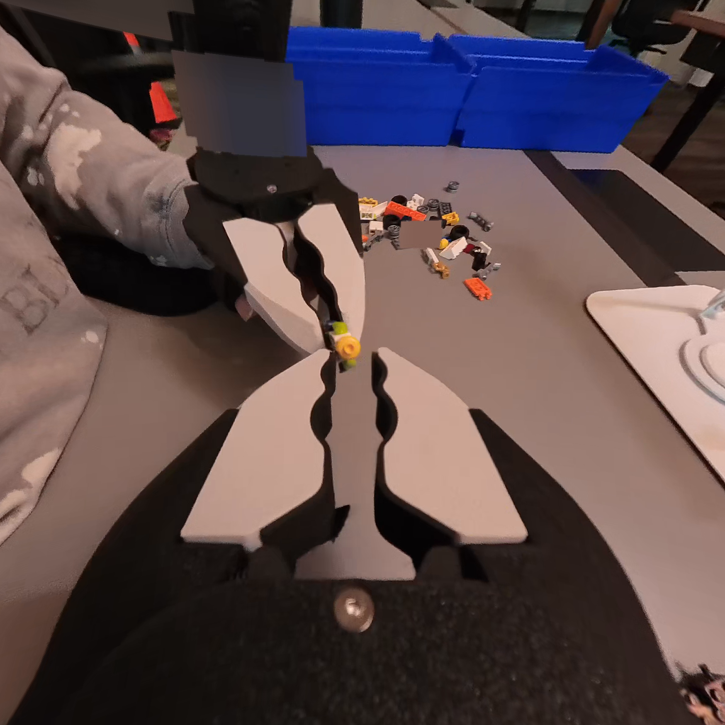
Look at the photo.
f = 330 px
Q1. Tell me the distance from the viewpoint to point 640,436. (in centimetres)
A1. 24.9cm.

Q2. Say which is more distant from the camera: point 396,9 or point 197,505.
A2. Point 396,9.

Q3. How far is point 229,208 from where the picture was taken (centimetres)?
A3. 18.3cm.

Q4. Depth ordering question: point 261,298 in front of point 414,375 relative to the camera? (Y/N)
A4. N.

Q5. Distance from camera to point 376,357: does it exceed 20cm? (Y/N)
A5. N.

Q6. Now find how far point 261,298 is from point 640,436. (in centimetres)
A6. 28.1cm.

